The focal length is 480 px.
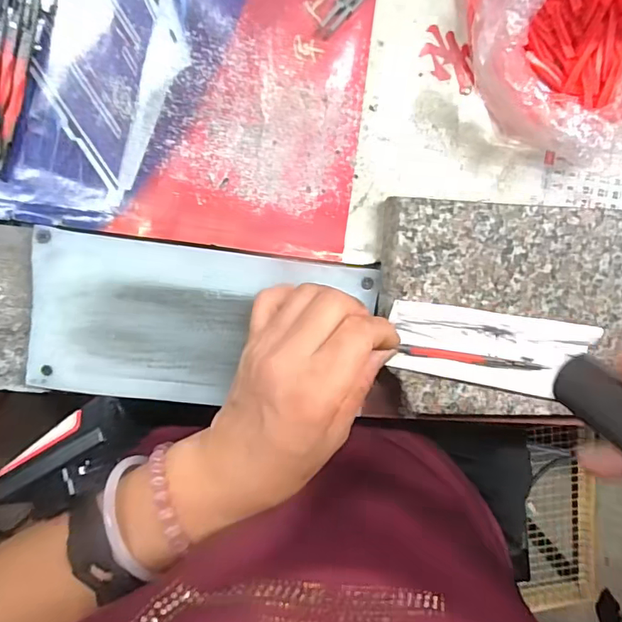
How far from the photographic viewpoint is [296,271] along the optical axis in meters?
0.293

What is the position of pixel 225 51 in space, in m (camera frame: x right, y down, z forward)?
(-0.050, -0.156, 0.279)

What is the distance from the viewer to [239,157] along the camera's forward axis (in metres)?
0.289

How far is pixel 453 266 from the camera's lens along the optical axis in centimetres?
28.3

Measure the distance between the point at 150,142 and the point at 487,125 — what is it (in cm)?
20.9

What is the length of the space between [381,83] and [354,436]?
23.9cm

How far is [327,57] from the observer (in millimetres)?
281

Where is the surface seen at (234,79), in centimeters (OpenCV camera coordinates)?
(-4.5, -14.0, 28.2)

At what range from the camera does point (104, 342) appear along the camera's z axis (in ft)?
0.965

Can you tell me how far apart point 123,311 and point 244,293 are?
0.228 ft

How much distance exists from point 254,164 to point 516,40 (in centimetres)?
16.0

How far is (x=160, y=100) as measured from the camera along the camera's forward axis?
282mm

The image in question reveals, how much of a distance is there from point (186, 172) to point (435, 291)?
0.165m

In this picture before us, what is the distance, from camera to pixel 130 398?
30.3cm

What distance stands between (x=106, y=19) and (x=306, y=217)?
0.159 m

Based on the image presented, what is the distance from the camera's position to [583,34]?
27.3cm

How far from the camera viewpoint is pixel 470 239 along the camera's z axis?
0.924 feet

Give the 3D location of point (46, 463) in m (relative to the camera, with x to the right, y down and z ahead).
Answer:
(-0.140, 0.080, 0.282)
